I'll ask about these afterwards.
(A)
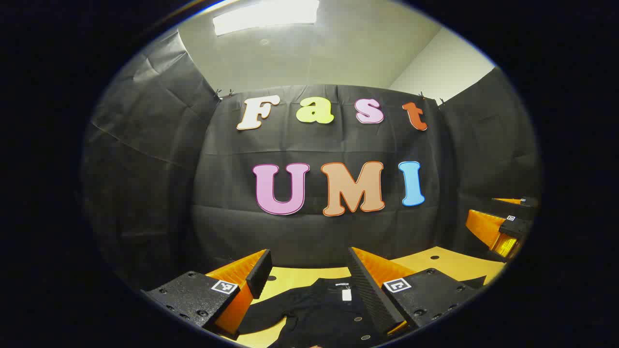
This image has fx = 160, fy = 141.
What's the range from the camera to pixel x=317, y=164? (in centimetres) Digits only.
76.6

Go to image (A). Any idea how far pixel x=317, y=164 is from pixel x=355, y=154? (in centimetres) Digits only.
21.0

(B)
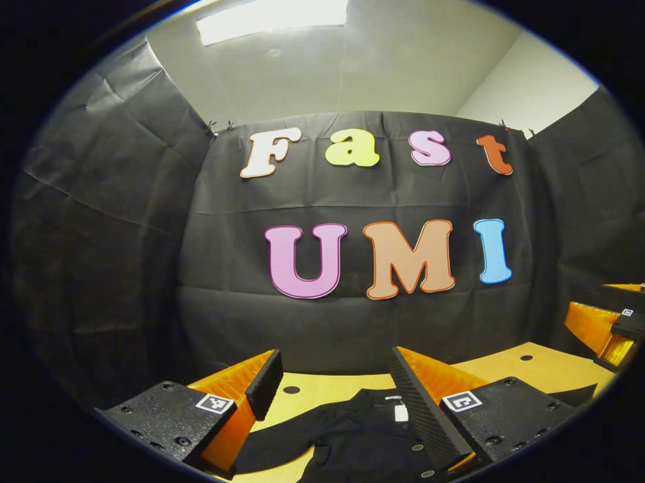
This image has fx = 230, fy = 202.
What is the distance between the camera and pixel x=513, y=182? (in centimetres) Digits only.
69.4

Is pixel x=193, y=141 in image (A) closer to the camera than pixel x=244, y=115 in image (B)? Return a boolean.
True

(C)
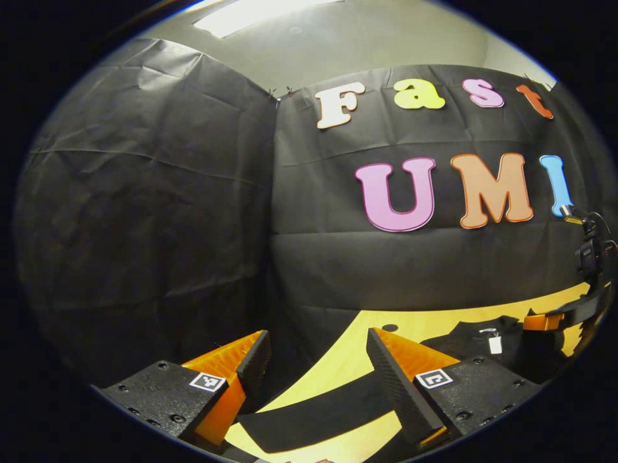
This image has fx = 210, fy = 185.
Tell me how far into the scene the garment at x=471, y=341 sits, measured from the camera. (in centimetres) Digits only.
29.7

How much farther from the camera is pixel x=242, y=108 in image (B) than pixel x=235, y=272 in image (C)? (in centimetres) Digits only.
128.9

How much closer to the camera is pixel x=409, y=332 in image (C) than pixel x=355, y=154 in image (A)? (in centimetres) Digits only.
31.0

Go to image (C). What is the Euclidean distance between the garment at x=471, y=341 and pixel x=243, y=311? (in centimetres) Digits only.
68.5

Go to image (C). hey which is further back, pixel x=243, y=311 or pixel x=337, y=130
pixel x=337, y=130

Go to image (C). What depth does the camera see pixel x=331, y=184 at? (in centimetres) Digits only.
81.8

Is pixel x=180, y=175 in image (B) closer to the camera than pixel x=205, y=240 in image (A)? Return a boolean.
False

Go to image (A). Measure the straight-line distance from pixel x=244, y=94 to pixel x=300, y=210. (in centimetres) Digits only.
101.8

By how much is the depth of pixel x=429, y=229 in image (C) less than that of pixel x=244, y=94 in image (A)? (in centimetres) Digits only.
31.8

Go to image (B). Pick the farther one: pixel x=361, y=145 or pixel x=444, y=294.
pixel x=361, y=145

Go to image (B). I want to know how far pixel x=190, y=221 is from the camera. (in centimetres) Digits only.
85.5

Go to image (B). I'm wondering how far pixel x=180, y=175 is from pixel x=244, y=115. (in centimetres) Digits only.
184.1

